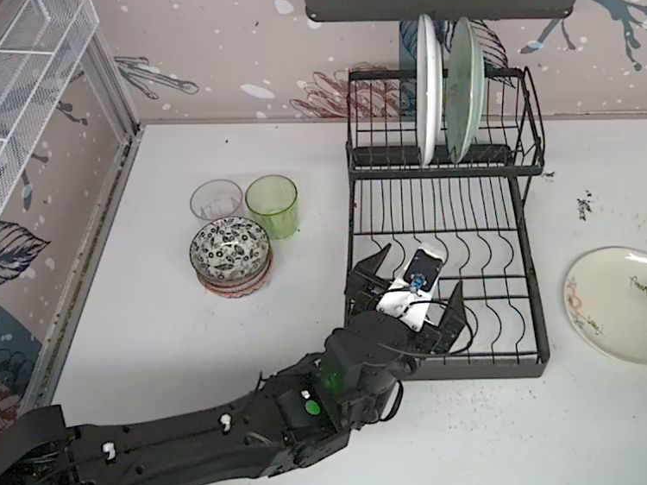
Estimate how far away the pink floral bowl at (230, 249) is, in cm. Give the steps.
Actual size ~ 10.3 cm
Edges: (230, 216), (230, 282)
Size in the image = 282 - 216 = 66 px
Focal length ~ 630 px
Depth = focal length * actual size / size in the image = 630 * 10.3 / 66 = 98.3 cm
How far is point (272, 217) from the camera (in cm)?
97.8
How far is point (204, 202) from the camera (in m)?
1.04
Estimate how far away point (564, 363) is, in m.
0.92
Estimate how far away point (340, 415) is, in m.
0.59
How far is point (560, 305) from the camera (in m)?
0.97
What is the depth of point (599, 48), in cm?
116.8
